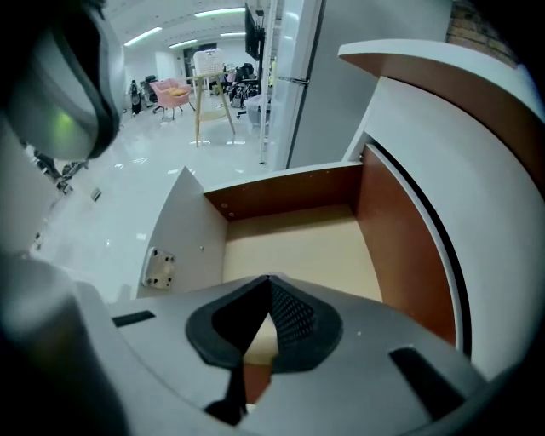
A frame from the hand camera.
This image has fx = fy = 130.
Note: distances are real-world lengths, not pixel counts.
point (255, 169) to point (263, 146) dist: 219 millimeters
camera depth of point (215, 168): 1083 millimeters
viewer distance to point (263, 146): 1038 millimeters
